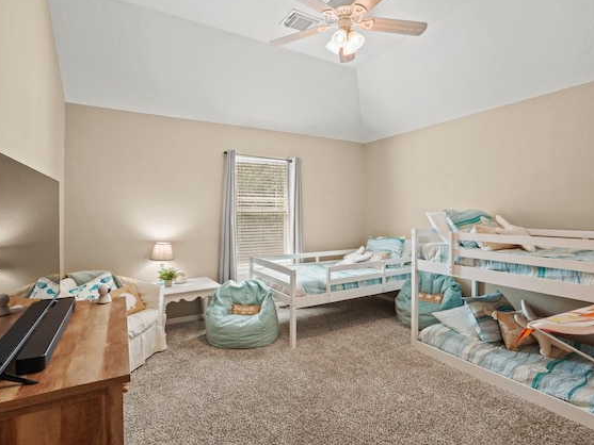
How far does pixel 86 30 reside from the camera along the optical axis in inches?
118

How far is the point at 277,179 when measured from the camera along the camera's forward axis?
467 centimetres

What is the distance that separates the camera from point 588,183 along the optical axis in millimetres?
2872

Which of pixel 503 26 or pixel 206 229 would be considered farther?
pixel 206 229

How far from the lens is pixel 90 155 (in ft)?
11.7

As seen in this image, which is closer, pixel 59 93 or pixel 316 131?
pixel 59 93

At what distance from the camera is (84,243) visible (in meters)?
3.54

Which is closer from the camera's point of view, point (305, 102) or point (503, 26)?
point (503, 26)

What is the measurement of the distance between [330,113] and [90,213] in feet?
10.3

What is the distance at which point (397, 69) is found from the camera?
12.3 feet

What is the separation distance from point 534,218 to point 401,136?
6.61 ft

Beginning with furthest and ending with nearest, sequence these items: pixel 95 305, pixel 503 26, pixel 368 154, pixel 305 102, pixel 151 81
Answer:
pixel 368 154, pixel 305 102, pixel 151 81, pixel 503 26, pixel 95 305

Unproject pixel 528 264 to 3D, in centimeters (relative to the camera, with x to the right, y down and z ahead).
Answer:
(165, 30, 235)

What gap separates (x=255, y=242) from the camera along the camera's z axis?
14.9 ft

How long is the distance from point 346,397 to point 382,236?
2.90m

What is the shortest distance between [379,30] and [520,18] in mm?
1294

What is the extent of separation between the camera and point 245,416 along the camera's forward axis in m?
2.12

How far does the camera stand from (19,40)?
173 centimetres

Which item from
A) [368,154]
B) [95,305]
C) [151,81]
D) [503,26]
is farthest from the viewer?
[368,154]

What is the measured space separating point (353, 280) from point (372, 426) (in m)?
1.67

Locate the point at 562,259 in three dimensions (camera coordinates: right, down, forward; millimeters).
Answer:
(1792, 248, 2209)

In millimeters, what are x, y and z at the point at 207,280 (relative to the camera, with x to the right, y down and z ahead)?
(-1017, 664, 3880)

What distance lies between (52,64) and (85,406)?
2868 millimetres
